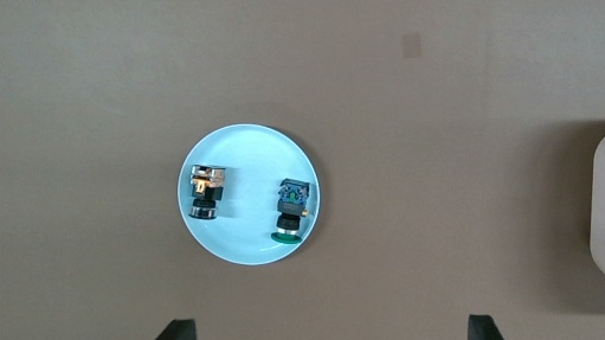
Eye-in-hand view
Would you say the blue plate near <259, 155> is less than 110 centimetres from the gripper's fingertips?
Yep

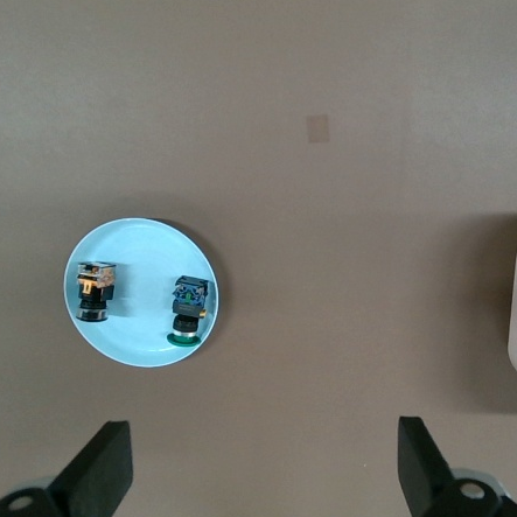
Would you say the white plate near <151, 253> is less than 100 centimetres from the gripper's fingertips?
Yep

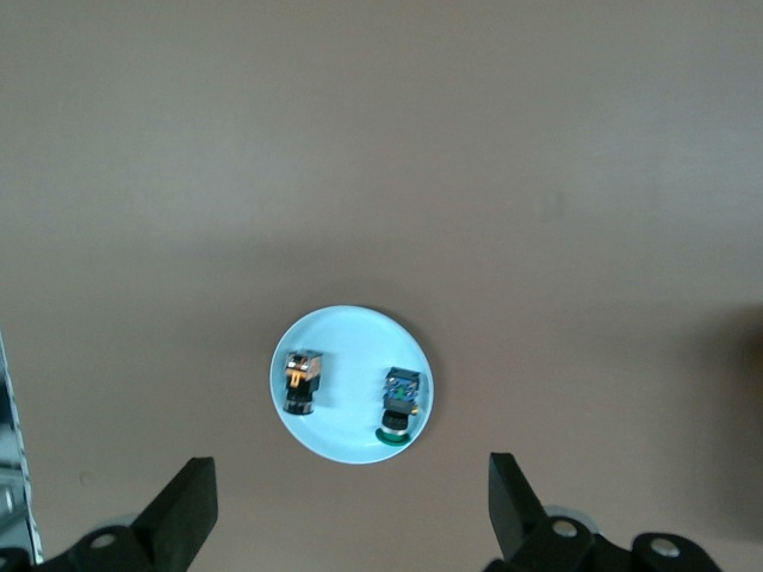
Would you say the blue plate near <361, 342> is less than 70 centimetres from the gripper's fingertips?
Yep

